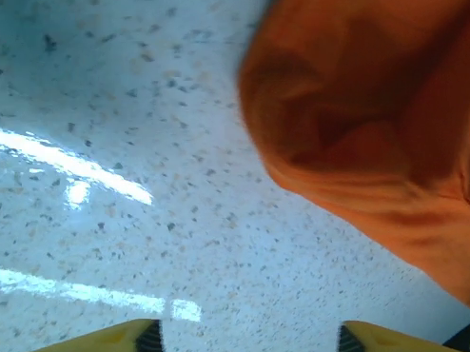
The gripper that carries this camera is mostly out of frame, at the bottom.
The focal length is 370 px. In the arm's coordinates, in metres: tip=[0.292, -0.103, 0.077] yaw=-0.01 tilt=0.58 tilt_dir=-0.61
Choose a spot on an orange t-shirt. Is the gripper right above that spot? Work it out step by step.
Orange t-shirt: at (395, 117)
Spot straight below the gripper: (163, 185)
Error right in the picture ≈ 0.087 m
Error up in the picture ≈ 0.013 m
Picture right, in the arm's axes = (cos(yaw), sin(yaw)) = (cos(-0.01), sin(-0.01)) = (1.000, -0.010)
Picture up, in the arm's axes = (-sin(yaw), cos(yaw)) = (0.010, 1.000)
Move = error right × picture right + error up × picture up = 0.087 × (1.000, -0.010) + 0.013 × (0.010, 1.000) = (0.087, 0.012) m
Goal = tip + move = (0.292, -0.103) + (0.087, 0.012) = (0.379, -0.091) m
Length of the move = √(0.087² + 0.012²) = 0.088 m
Lined up (within 0.02 m)? 0.088 ≥ 0.02, so no
